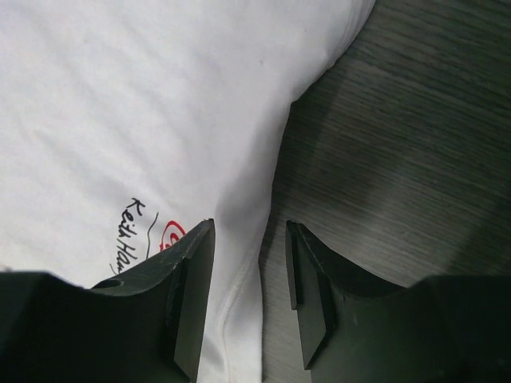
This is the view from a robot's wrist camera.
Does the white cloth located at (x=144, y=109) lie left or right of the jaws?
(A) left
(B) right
A

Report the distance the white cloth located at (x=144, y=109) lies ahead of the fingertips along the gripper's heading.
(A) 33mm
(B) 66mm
B

